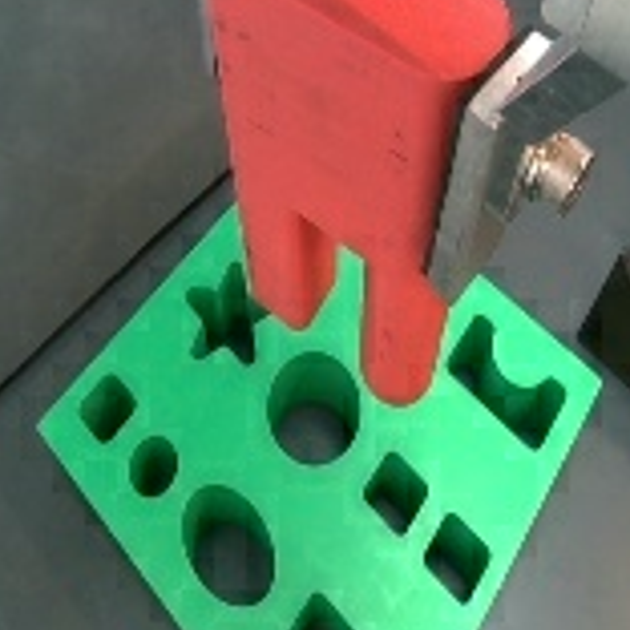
Operator: Looking at this photo, is point [466, 163] or point [248, 212] farther from where the picture was taken?
Robot: point [248, 212]
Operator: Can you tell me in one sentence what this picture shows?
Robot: A red two-pronged piece beside a metal bracket is above a green board with holes of different shapes, on a dark grey surface.
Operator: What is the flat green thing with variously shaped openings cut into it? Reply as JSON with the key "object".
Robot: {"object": "shape-sorting board"}
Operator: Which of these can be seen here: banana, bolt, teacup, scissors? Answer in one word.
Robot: Bolt
Operator: What distance separates the green board at [203, 438] from the camera? (in millimetres)
Robot: 354
